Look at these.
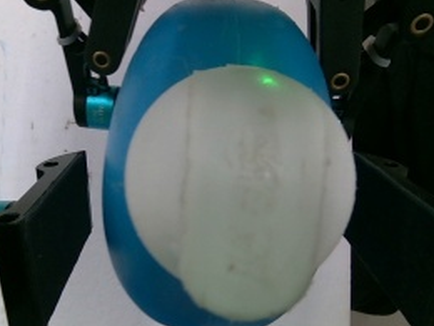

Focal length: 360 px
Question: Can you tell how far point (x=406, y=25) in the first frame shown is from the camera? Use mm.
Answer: Roughly 105 mm

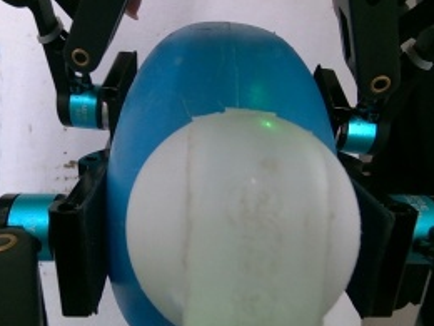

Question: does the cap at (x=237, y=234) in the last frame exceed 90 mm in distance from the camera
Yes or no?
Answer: No

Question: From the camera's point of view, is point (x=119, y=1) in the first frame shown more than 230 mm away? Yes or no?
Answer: No

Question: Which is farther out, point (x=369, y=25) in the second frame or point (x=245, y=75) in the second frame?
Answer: Point (x=369, y=25) in the second frame

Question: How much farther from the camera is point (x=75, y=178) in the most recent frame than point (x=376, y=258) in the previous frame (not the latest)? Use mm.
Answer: 203 mm

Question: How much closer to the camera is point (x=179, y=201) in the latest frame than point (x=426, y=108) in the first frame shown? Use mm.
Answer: 380 mm

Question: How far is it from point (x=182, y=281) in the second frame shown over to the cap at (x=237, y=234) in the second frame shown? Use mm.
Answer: Roughly 11 mm

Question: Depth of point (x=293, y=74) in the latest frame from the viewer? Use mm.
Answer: Roughly 77 mm

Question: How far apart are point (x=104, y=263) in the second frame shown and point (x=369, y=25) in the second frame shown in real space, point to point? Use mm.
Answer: Roughly 91 mm

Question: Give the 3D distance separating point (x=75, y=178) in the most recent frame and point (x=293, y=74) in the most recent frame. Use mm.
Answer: Roughly 257 mm

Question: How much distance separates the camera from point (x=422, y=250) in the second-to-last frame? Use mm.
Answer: Roughly 75 mm

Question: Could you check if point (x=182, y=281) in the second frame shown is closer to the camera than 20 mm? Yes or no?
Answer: No

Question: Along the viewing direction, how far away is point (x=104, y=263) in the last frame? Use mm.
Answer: Roughly 83 mm

